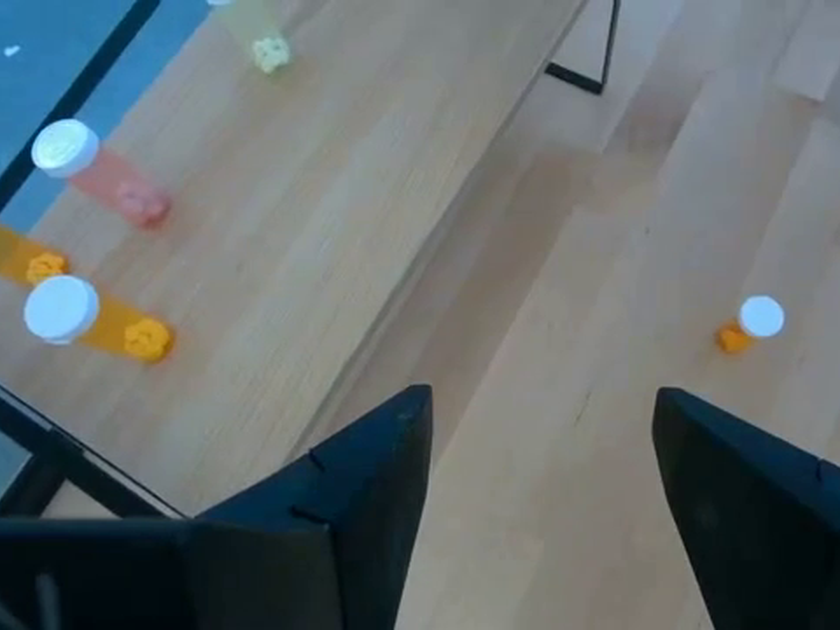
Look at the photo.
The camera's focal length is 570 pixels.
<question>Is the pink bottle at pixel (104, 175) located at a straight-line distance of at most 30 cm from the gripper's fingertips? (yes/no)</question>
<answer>yes</answer>
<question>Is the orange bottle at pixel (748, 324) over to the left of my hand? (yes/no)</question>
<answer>no</answer>
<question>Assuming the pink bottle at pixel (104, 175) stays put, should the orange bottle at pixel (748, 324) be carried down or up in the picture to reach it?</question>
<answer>up</answer>
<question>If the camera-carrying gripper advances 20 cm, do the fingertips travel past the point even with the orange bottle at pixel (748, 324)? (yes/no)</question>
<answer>no</answer>
